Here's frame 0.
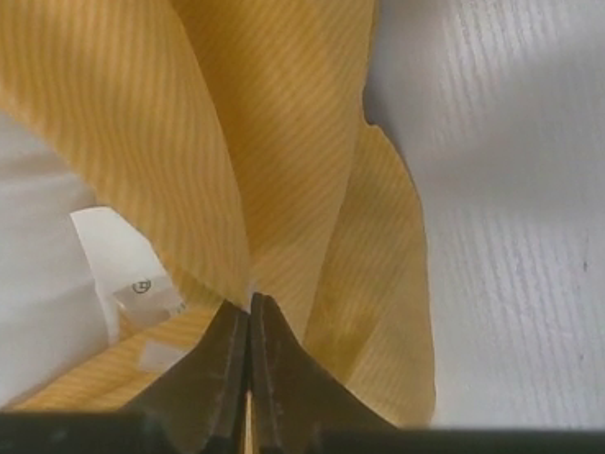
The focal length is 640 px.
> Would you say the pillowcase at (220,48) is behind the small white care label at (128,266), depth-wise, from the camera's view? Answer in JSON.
{"answer": false}
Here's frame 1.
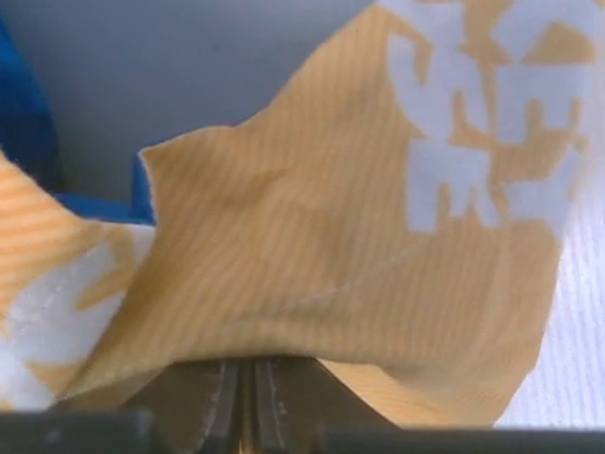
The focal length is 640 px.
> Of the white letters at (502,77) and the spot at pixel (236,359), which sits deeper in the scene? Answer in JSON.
{"answer": "white letters at (502,77)"}
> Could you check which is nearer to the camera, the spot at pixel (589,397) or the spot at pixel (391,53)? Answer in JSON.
{"answer": "spot at pixel (391,53)"}
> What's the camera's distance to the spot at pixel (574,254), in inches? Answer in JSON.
{"answer_in": 8.0}
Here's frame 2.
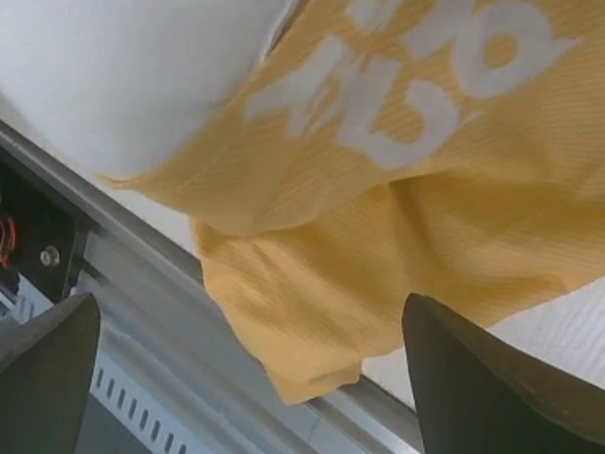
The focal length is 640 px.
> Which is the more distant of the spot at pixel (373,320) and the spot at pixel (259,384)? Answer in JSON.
{"answer": "spot at pixel (259,384)"}
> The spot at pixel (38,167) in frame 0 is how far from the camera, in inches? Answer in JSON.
{"answer_in": 8.8}
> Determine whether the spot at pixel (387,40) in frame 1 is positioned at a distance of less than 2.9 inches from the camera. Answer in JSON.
{"answer": false}
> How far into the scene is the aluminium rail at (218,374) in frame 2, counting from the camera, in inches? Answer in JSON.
{"answer_in": 14.3}
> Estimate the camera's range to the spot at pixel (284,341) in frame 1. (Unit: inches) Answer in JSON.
{"answer_in": 4.2}
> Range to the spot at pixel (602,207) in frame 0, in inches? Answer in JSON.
{"answer_in": 7.5}
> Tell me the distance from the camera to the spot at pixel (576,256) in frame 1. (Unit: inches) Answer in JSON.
{"answer_in": 8.0}
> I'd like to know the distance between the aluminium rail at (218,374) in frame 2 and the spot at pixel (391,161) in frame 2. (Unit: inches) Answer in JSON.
{"answer_in": 8.8}
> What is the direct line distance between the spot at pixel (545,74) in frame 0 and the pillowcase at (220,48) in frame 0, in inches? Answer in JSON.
{"answer_in": 3.7}
